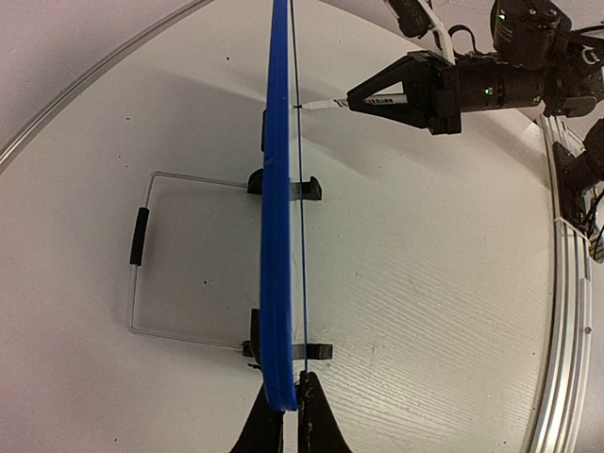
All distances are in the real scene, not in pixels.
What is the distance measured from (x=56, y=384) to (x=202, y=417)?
0.448ft

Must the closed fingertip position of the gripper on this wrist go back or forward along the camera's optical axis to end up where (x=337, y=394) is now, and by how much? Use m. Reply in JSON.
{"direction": "forward", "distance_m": 0.156}

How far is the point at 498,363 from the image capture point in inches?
11.17

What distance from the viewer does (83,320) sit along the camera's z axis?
0.771 ft

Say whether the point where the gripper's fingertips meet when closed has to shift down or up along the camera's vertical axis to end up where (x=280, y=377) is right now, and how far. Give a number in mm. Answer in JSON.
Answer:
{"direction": "up", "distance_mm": 23}

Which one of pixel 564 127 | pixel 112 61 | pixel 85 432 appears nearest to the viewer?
pixel 85 432

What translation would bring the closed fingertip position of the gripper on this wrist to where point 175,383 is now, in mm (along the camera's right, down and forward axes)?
(-99, 83, 136)

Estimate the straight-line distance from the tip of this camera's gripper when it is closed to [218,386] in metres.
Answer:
0.178

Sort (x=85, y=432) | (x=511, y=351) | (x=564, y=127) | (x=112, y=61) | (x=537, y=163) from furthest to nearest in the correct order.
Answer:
1. (x=564, y=127)
2. (x=537, y=163)
3. (x=112, y=61)
4. (x=511, y=351)
5. (x=85, y=432)

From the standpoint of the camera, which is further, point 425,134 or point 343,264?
point 425,134

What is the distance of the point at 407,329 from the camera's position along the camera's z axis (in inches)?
11.30

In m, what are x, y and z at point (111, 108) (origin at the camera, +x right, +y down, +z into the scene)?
(-0.229, -0.141, 0.343)

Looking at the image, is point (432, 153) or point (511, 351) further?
point (432, 153)

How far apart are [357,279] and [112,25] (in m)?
0.504

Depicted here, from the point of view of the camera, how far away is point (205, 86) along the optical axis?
0.383 m

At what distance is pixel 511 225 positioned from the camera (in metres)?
0.377

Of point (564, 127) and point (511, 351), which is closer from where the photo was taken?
point (511, 351)

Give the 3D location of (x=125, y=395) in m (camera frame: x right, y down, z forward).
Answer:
(-0.140, 0.146, 0.216)

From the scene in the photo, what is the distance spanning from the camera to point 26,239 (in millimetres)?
252

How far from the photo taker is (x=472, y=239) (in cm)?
35.1

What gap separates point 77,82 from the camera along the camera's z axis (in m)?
0.356

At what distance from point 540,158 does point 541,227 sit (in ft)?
0.567

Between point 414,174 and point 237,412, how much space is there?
327mm

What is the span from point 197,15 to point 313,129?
0.326 meters

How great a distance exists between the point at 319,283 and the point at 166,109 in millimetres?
271

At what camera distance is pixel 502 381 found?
0.902 feet

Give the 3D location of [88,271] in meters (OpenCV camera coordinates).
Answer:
(-0.192, 0.047, 0.255)
